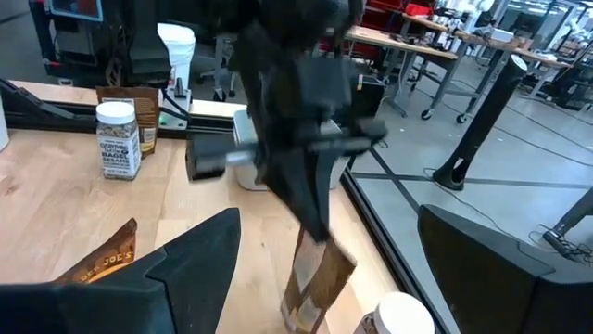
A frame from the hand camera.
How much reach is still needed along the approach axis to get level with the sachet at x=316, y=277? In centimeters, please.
Roughly 9.8 cm.

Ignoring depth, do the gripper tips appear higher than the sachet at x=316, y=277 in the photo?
Yes.

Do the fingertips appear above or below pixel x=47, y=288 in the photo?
Above.

